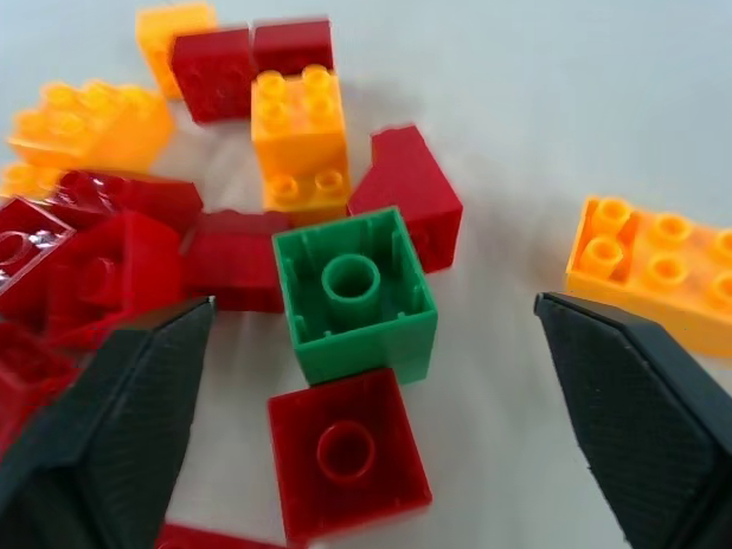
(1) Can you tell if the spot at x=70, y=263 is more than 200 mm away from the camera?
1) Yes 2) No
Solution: 2)
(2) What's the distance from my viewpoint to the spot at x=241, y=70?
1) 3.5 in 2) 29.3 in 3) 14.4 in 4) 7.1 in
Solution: 4)
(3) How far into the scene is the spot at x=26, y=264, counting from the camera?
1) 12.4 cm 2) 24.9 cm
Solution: 1)
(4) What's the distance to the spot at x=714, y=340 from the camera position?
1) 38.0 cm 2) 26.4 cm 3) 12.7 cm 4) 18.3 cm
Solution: 3)
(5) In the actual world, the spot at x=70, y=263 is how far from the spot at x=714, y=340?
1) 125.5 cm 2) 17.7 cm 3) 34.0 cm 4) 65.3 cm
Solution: 2)
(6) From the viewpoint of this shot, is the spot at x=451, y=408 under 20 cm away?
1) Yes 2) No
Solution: 1)
